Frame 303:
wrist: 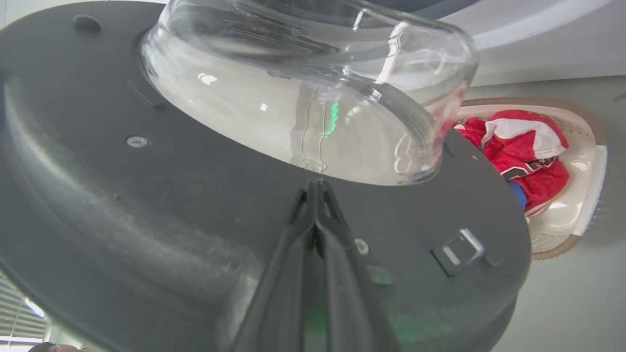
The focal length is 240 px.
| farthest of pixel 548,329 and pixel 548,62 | pixel 548,329 |
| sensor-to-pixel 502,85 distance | 17.5 inches |
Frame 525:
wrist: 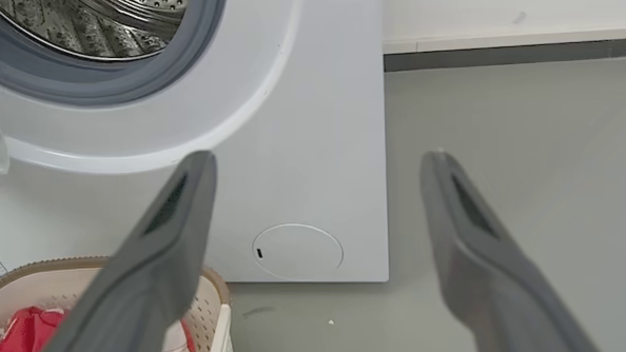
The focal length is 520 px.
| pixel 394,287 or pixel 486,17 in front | pixel 394,287 |
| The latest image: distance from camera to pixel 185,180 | 4.0 inches |
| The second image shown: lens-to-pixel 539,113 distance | 38.2 inches |
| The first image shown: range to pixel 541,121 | 14.5 inches |
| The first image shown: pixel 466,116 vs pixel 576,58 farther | pixel 466,116 |
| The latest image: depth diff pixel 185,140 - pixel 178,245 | 18.8 inches |
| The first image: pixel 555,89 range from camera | 16.0 inches |
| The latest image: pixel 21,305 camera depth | 23.9 inches |
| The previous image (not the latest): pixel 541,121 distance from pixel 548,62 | 3.5 inches |
